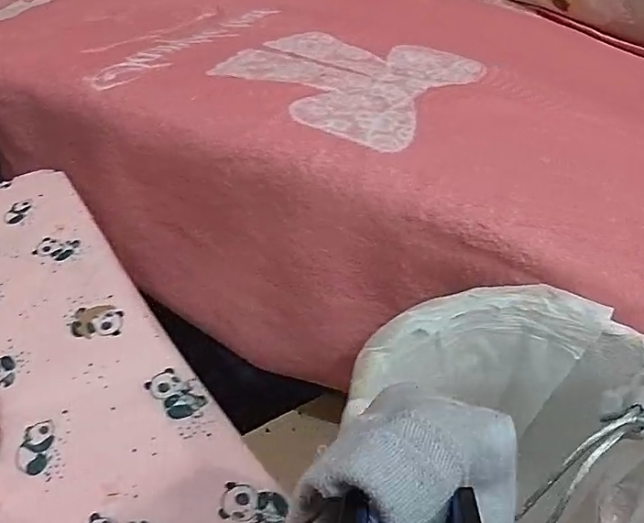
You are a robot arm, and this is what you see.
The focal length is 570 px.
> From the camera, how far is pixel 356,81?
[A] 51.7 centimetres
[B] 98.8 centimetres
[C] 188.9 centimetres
A
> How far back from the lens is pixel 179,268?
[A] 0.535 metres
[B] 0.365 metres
A
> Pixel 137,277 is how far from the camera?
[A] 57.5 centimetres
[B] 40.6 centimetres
A
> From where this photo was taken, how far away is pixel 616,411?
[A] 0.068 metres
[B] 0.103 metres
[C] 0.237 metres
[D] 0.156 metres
D
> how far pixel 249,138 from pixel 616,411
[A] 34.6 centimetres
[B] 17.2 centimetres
A
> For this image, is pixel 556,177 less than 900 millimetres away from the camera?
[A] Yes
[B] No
A
